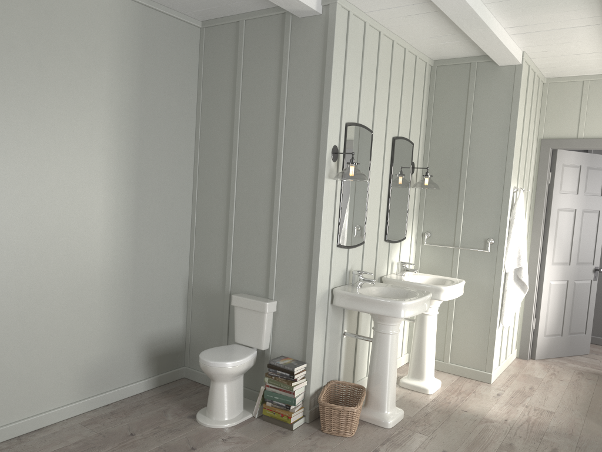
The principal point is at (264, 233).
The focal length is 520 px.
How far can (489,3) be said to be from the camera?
3242 mm

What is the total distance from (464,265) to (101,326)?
10.1 ft

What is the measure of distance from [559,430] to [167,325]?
2898mm

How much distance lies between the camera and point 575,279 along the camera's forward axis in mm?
5332

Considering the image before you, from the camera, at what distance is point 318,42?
335 centimetres

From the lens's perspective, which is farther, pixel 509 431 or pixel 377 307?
pixel 509 431

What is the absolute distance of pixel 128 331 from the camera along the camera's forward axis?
145 inches

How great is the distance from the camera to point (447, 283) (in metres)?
4.30

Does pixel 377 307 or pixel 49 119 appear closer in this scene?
pixel 49 119

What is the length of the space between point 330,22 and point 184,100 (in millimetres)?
1235

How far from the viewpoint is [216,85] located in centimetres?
388

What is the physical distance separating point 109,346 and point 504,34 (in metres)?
3.56

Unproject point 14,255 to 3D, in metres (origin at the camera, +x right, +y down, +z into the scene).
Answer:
(-1.43, 0.12, 2.97)

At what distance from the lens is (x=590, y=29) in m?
3.59

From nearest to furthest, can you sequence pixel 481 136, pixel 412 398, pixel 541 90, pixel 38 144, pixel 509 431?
pixel 38 144 < pixel 509 431 < pixel 412 398 < pixel 481 136 < pixel 541 90

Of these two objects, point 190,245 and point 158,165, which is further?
point 190,245

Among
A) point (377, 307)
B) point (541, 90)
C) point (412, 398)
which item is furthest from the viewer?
point (541, 90)

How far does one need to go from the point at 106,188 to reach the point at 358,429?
7.55 feet

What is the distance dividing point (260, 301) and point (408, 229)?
1.76 m

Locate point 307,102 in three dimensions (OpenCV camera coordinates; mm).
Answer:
(281, -868, 3419)

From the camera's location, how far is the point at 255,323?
11.8ft

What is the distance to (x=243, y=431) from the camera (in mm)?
3317

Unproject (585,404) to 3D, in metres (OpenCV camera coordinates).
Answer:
(2.56, 1.35, 4.14)
